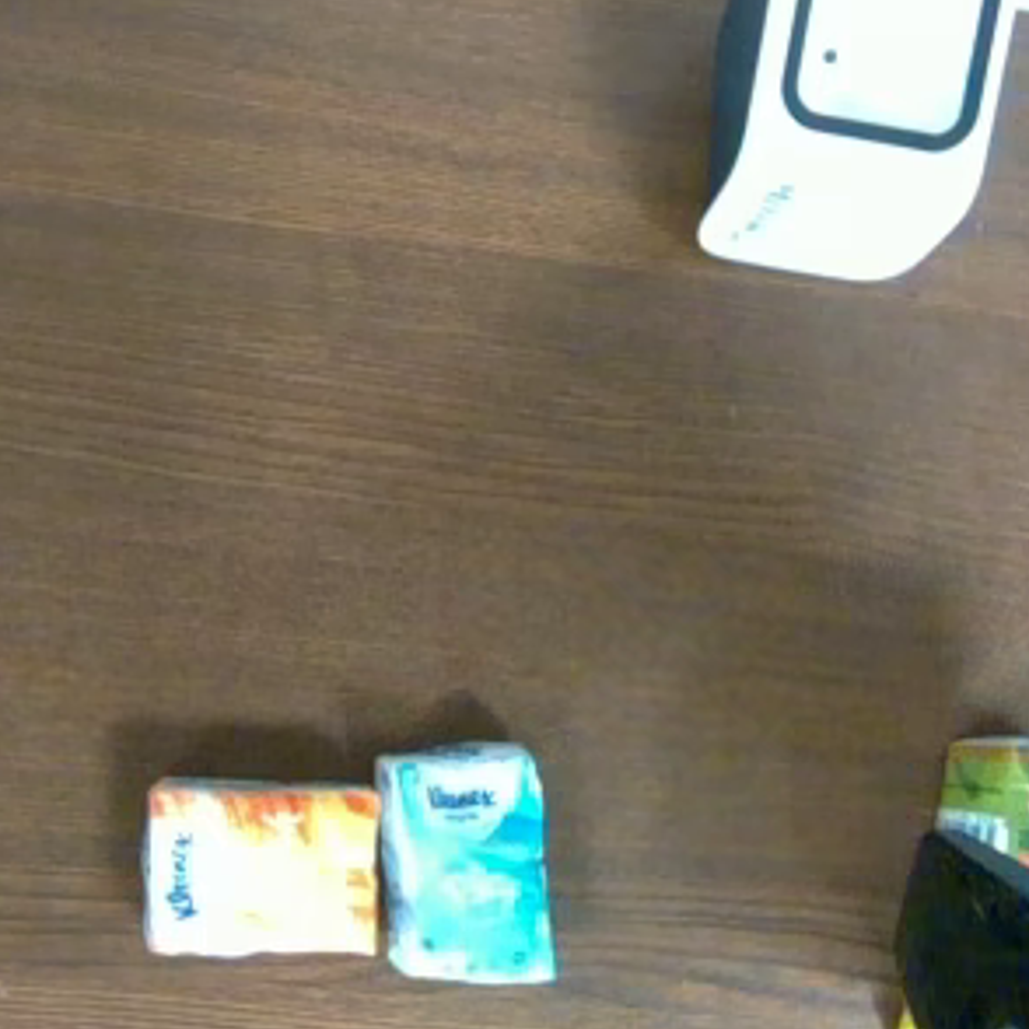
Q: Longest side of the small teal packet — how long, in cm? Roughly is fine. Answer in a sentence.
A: A ruler laid along the small teal packet would read about 7 cm.
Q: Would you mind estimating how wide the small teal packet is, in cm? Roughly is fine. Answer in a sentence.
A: Side to side, the width of the small teal packet is about 5 cm.
